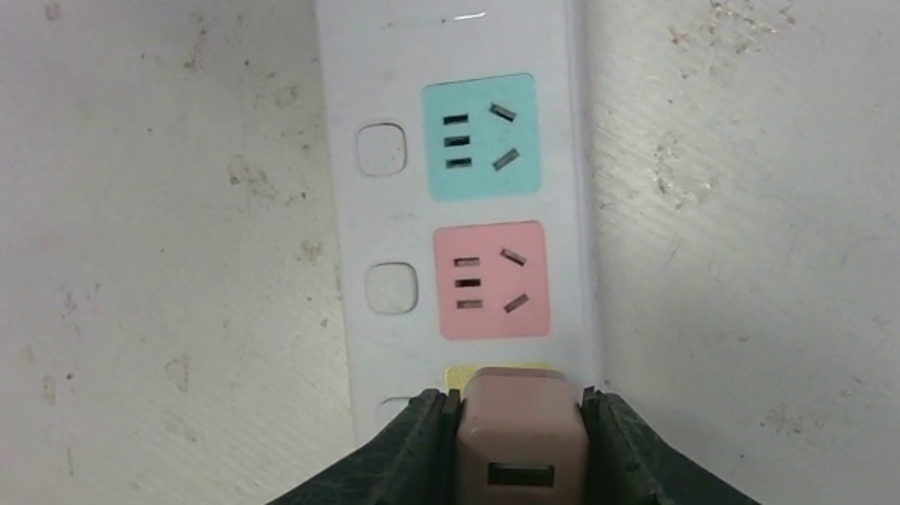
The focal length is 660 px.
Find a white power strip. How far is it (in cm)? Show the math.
Position in the image: (450, 34)
Edge pixels: (336, 201), (589, 181)
Size in pixels = sqrt((589 - 336)^2 + (201 - 181)^2) = 254 px
Physical size: about 7.8 cm
Depth = focal length * physical size / size in pixels = 660 * 7.8 / 254 = 20.3 cm
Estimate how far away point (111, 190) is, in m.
0.249
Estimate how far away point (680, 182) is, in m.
0.214
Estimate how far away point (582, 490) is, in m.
0.128
